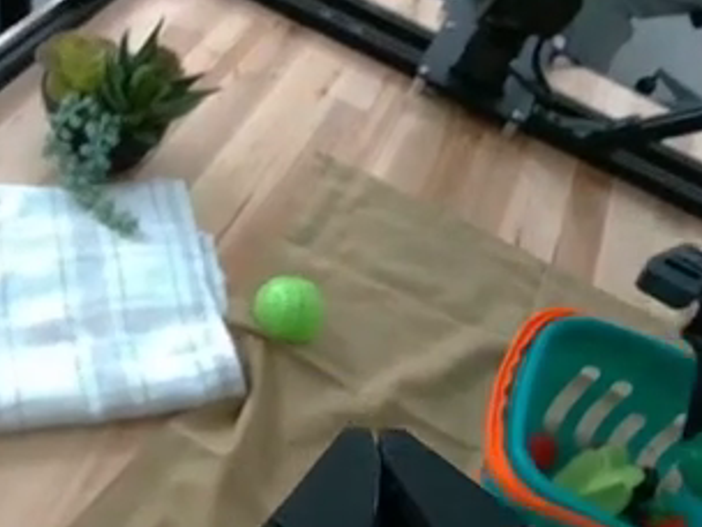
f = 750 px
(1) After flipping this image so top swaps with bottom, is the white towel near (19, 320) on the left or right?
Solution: left
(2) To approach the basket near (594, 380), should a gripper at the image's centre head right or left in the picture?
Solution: right
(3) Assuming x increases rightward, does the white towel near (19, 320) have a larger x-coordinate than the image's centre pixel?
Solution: no
